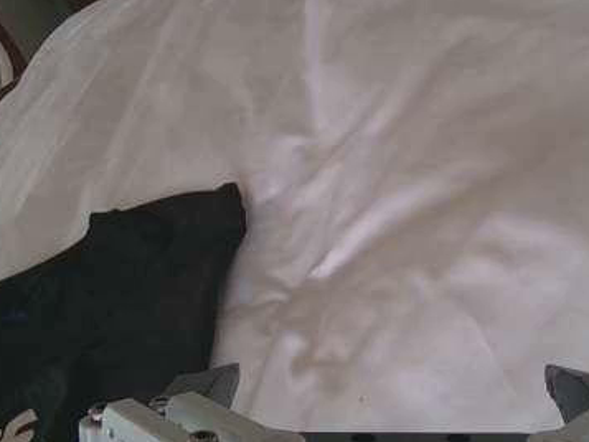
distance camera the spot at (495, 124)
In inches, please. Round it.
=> 17 in
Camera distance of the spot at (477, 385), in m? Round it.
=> 0.29 m
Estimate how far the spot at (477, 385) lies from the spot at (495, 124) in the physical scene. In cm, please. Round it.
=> 21 cm
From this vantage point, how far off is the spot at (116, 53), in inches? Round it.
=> 43 in
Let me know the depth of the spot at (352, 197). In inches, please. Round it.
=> 18 in
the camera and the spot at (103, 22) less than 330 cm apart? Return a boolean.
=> true
